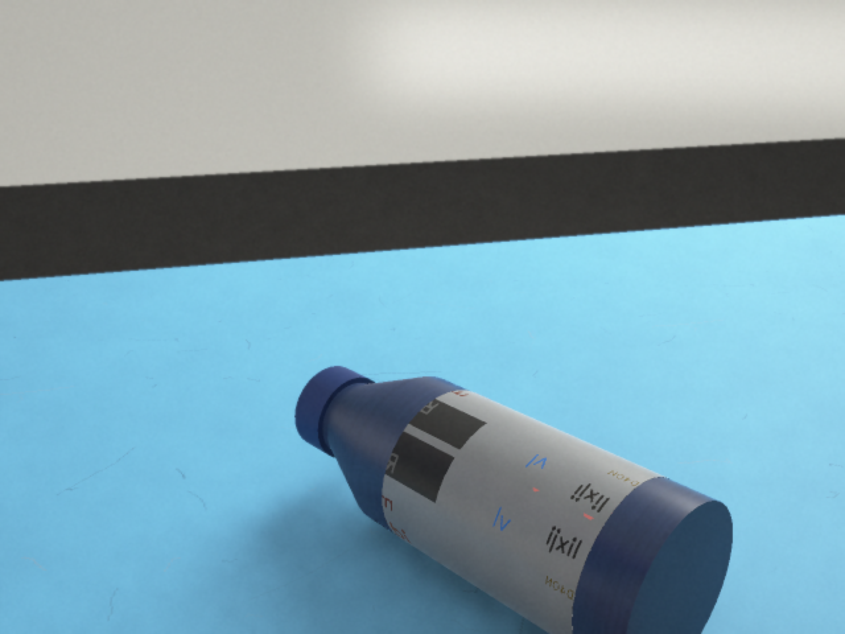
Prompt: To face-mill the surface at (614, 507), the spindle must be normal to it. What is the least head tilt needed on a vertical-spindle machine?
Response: roughly 23 degrees

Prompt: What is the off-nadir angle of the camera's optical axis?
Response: roughly 68 degrees

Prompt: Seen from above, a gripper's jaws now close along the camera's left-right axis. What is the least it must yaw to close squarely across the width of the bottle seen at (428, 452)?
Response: roughly 44 degrees

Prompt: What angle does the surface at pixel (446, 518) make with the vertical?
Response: roughly 13 degrees

